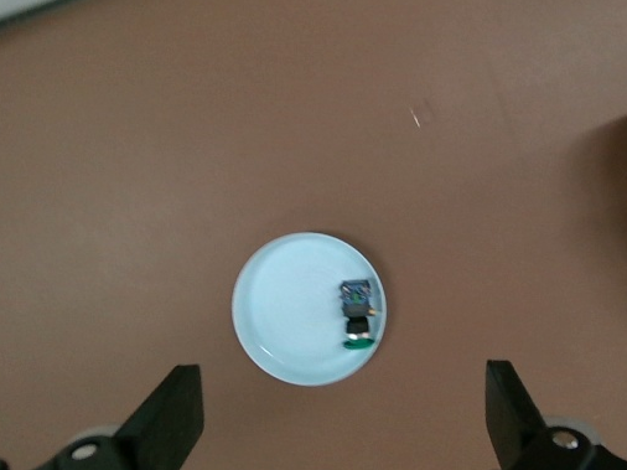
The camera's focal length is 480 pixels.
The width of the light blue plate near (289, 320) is 18.7cm.
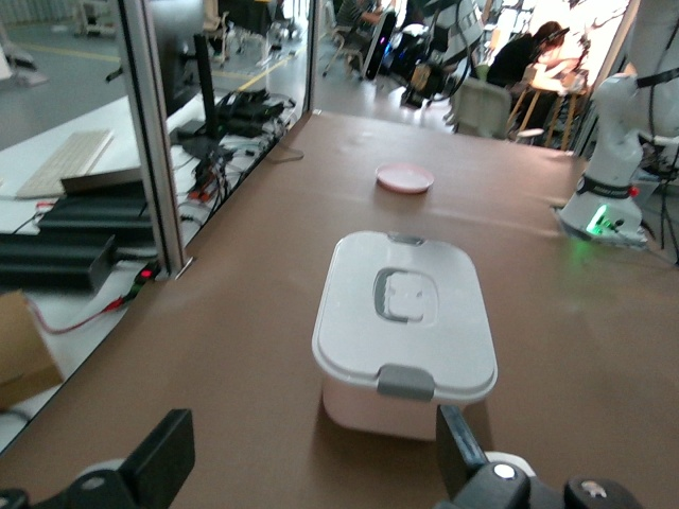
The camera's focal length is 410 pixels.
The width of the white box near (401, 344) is 23.1cm.
